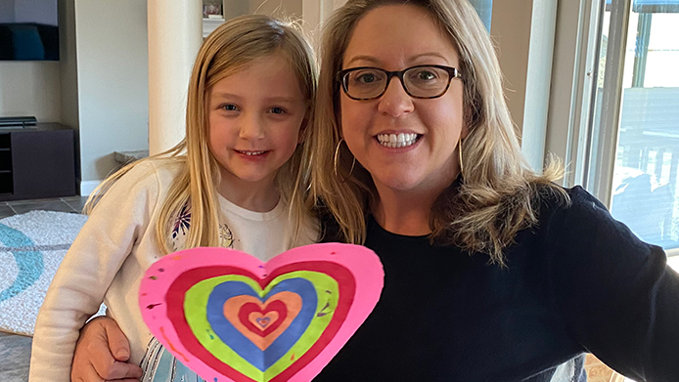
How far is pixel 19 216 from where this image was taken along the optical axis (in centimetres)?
510

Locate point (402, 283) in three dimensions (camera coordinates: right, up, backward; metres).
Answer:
(0.10, -0.14, -1.01)

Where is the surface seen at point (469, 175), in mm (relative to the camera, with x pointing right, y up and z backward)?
(210, 25, -1068)

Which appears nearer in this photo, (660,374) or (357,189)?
(660,374)

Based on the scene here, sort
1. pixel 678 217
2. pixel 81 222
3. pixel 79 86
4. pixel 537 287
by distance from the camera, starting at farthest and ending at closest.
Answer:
pixel 79 86
pixel 81 222
pixel 678 217
pixel 537 287

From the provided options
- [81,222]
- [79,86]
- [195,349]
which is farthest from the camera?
[79,86]

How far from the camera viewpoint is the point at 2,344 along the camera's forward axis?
2.92m

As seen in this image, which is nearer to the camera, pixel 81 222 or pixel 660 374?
pixel 660 374

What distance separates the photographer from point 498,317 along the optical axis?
947 mm

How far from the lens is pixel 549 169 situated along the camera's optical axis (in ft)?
3.61

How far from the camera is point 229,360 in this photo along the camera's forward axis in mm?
744

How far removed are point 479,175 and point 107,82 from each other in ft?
18.0

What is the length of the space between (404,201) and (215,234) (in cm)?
32

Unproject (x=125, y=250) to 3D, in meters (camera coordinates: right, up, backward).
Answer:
(-0.35, -0.10, -1.06)

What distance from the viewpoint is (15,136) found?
222 inches

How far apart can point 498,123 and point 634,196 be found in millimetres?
1012

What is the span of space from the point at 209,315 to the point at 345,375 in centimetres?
33

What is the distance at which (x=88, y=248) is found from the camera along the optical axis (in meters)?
1.05

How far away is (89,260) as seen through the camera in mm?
1049

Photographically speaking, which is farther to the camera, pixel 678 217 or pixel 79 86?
pixel 79 86

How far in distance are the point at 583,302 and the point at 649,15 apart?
121 cm

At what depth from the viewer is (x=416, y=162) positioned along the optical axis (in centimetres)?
99

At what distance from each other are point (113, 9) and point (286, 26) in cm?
518
